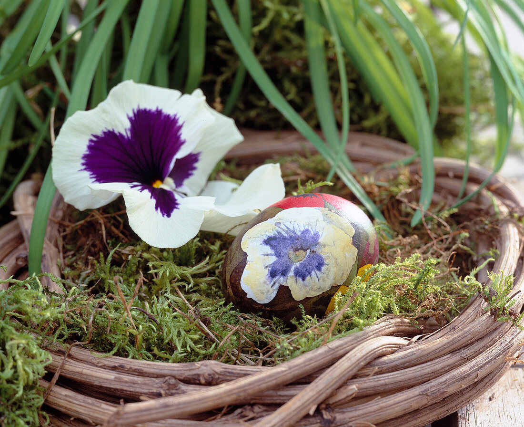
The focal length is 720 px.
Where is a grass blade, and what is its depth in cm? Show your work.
Location: (466, 117)
Edges: (460, 199), (465, 38)
Size in pixels = sqrt((465 - 460)^2 + (199 - 38)^2) = 161 px
Physical size: about 6.9 cm
Depth = focal length * physical size / size in pixels = 720 * 6.9 / 161 = 30.9 cm
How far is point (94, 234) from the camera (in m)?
0.281
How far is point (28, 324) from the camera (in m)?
0.223
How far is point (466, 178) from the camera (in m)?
0.307
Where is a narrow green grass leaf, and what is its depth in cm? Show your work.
Location: (414, 107)
Edges: (366, 4), (427, 208)
Size in pixels = sqrt((427 - 366)^2 + (208 - 4)^2) = 213 px
Physical size: about 9.3 cm
Depth = focal length * physical size / size in pixels = 720 * 9.3 / 213 = 31.4 cm
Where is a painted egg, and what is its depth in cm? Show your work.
Location: (298, 256)
Edges: (224, 294), (370, 220)
Size in pixels = sqrt((370 - 224)^2 + (294 - 220)^2) = 164 px
Physical size: about 5.4 cm
Depth = focal length * physical size / size in pixels = 720 * 5.4 / 164 = 23.7 cm
